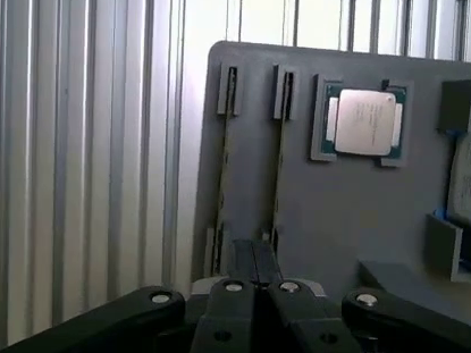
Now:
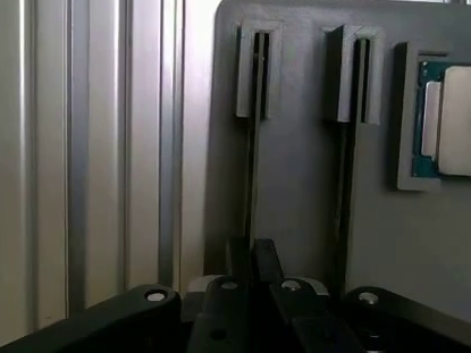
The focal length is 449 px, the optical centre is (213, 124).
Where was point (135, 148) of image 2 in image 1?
[153, 135]
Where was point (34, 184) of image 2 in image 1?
[90, 158]
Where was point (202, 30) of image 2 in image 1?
[195, 64]
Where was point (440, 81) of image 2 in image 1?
[338, 97]
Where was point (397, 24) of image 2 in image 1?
[313, 62]
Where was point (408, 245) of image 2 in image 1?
[319, 196]
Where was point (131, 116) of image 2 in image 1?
[151, 116]
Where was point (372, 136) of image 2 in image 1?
[298, 129]
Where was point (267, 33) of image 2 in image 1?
[236, 66]
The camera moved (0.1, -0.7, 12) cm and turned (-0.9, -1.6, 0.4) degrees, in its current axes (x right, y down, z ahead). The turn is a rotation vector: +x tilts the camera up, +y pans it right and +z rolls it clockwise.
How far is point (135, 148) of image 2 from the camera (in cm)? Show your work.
Match in image 1: (153, 135)
Lens distortion: small
Without the rotation = (153, 135) rotated by (0.9, 1.6, -0.4) degrees = (166, 128)
Parallax in x = 166 - 135 = 31 px
Pixels from centre = 166 - 213 = -47 px
Depth = (focal length * move right - pixels from centre * move ahead) / parallax = (449 * 0.1 - (-47) * 12) / 31 = (44.9 - (-564)) / 31 = 608.9 / 31 = 19.6 cm
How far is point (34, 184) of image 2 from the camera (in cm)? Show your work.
Match in image 1: (90, 158)
Lens distortion: small
Without the rotation = (90, 158) rotated by (0.9, 1.6, -0.4) degrees = (104, 152)
Parallax in x = 104 - 34 = 70 px
Pixels from centre = 104 - 213 = -109 px
Depth = (focal length * move right - pixels from centre * move ahead) / parallax = (449 * 0.1 - (-109) * 12) / 70 = (44.9 - (-1308)) / 70 = 1352.9 / 70 = 19.3 cm
